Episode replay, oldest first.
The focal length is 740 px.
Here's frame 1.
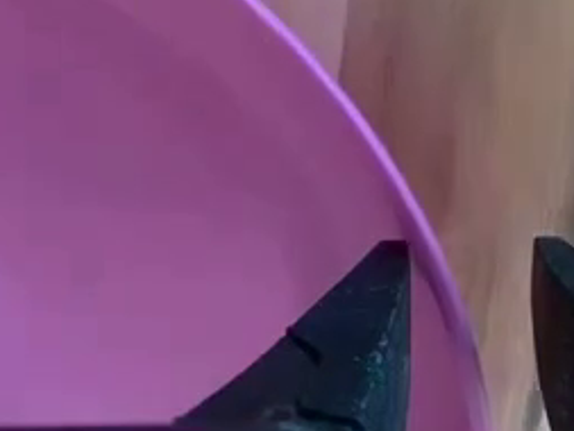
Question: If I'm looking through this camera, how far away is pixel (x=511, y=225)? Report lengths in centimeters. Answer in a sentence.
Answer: The estimated depth of pixel (x=511, y=225) from the camera is 12.0 centimeters.

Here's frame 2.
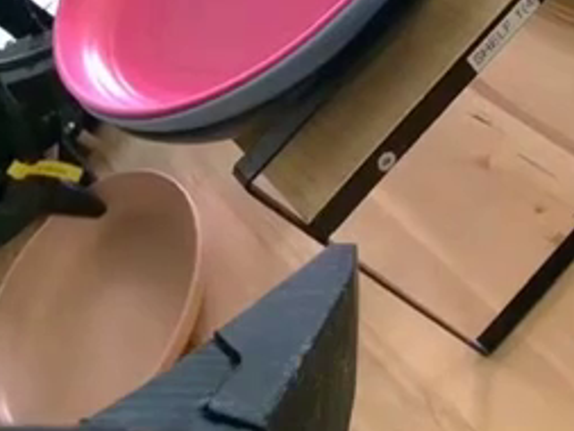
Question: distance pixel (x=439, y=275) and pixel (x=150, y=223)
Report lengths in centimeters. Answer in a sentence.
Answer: The direct distance between pixel (x=439, y=275) and pixel (x=150, y=223) works out to 23.6 centimeters.

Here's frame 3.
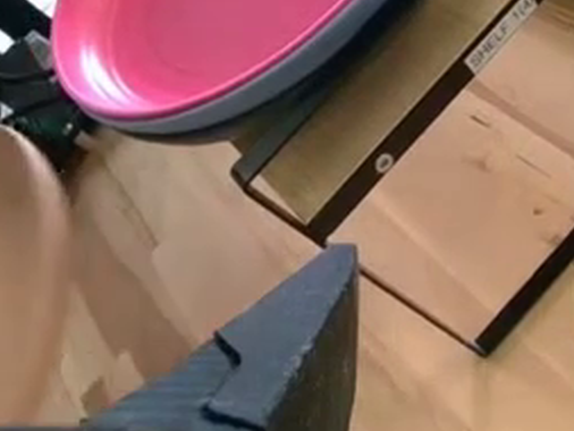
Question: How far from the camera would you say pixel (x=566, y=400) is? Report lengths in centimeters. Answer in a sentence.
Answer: The picture puts pixel (x=566, y=400) at a depth of 32.2 centimeters.

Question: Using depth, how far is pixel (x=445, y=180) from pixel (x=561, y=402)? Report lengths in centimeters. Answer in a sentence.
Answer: Measured in 3D, the distance from pixel (x=445, y=180) to pixel (x=561, y=402) is 14.3 centimeters.

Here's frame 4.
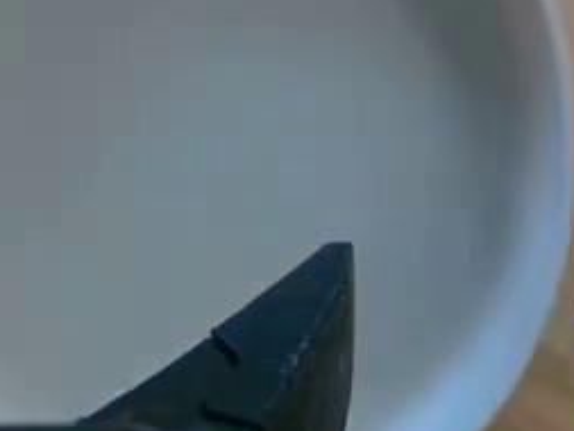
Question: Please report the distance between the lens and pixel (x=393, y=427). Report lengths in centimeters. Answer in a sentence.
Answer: The camera sees pixel (x=393, y=427) at a depth of 17.5 centimeters.

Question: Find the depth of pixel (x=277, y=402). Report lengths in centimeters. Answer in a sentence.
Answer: Seen from the camera, pixel (x=277, y=402) lies at a depth of 6.5 centimeters.

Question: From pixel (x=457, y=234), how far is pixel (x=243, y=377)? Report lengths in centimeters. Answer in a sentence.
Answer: Pixel (x=457, y=234) and pixel (x=243, y=377) sit about 10.4 centimeters from each other.

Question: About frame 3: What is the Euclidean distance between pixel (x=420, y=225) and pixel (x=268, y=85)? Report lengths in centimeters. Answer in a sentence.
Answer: Between pixel (x=420, y=225) and pixel (x=268, y=85), the distance is 19.4 centimeters.

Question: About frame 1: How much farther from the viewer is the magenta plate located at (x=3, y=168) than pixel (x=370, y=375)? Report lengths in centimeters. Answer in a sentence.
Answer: The distance from the camera to the magenta plate located at (x=3, y=168) exceeds that to pixel (x=370, y=375) by 6.8 centimeters.

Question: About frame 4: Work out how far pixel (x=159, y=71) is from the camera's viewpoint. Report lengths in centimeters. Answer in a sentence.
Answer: The distance between the camera and pixel (x=159, y=71) comes out to 18.3 centimeters.

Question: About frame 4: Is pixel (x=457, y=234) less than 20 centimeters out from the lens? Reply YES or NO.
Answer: YES

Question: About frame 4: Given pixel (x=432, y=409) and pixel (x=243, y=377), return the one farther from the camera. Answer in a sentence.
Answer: When pixel (x=432, y=409) and pixel (x=243, y=377) are compared by camera distance, the farther is pixel (x=432, y=409).

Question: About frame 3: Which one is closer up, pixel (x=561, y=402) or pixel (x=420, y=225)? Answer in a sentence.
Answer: Out of pixel (x=561, y=402) and pixel (x=420, y=225), closest to the camera is pixel (x=561, y=402).

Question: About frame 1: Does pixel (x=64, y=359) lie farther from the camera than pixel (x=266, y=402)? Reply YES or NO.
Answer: YES

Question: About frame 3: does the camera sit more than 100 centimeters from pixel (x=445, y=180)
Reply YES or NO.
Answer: NO

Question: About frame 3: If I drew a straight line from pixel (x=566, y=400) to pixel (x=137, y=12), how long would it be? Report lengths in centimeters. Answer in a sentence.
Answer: The direct distance between pixel (x=566, y=400) and pixel (x=137, y=12) works out to 25.9 centimeters.

